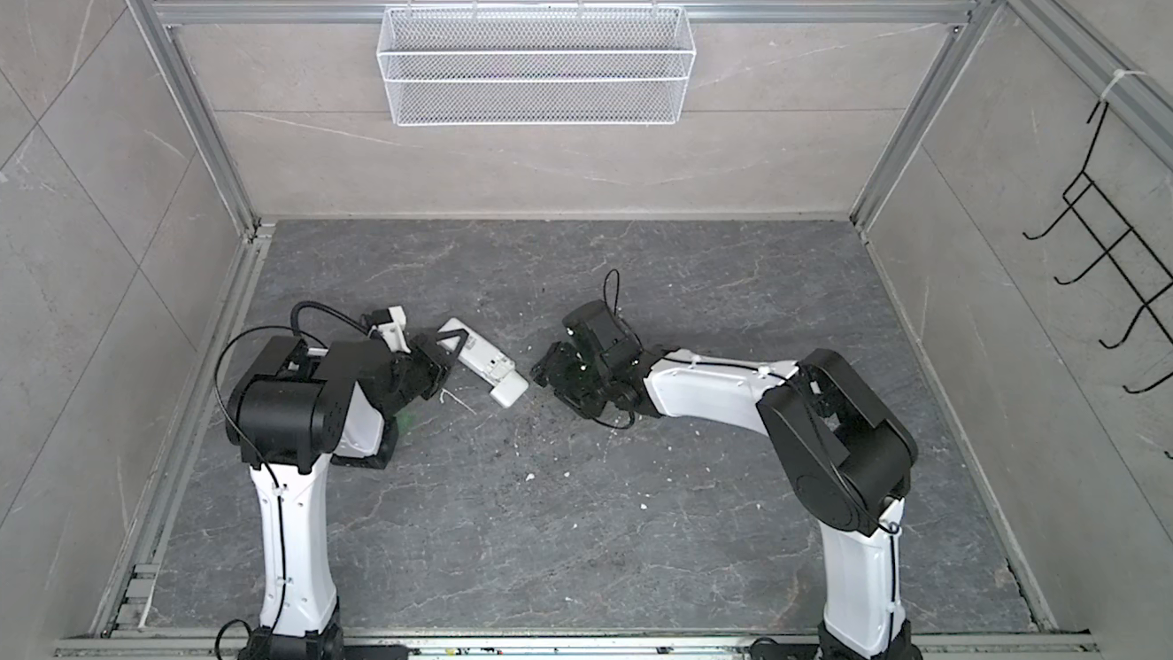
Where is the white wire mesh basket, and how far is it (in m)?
(628, 70), 0.902 m
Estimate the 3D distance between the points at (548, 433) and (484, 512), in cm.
14.7
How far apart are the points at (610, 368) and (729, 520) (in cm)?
29.8
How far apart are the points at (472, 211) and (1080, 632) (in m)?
1.078
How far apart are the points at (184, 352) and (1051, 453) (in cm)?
127.9
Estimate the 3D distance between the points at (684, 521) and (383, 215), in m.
0.768
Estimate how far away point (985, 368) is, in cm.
97.2
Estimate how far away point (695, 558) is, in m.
0.842
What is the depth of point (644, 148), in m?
1.145
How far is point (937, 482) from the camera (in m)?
0.911
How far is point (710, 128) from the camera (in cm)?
111.2
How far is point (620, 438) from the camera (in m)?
0.950
